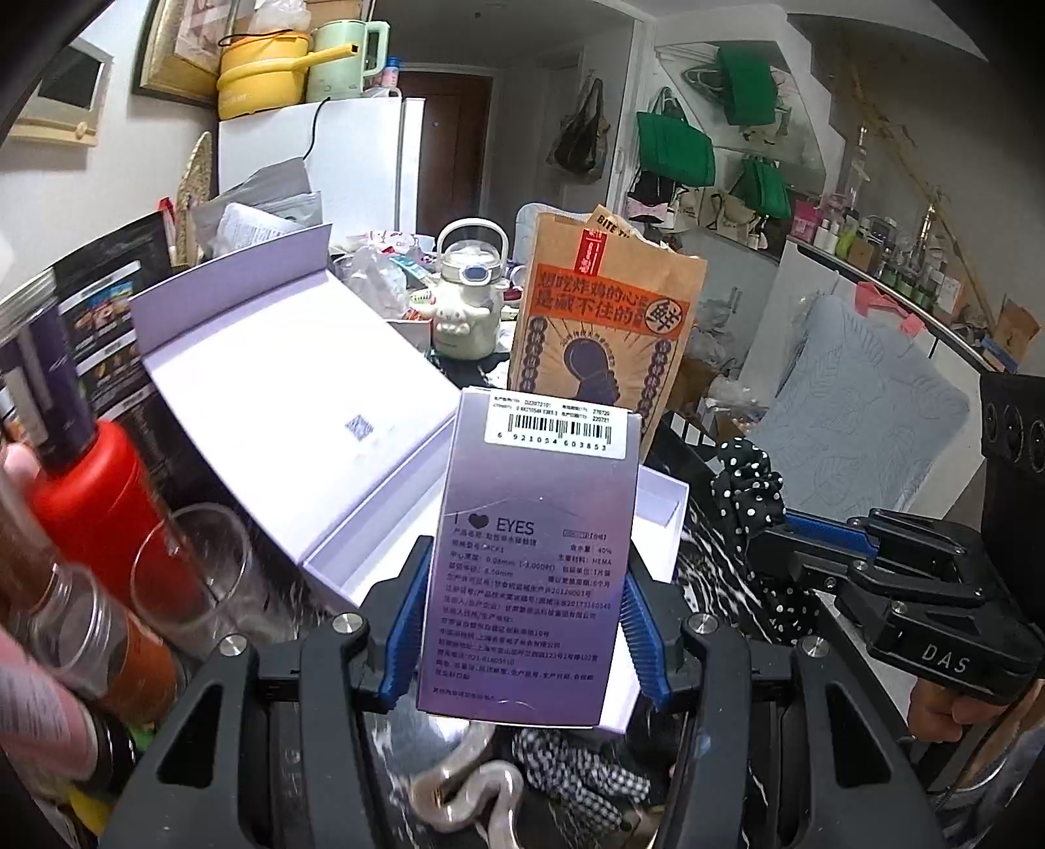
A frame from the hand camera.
Q1. Estimate where the cream cartoon kettle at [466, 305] is relative to the camera in 3D, returning x, y, z in cm with axes x right, y down, z forward.
A1. -7.0, -17.5, 49.1

Q2. In cm, what is the displacement from the camera's optical center to the black polka-dot hair clip? Use the axes x right, y down, z forward.
A2. 9.6, 2.1, 15.1

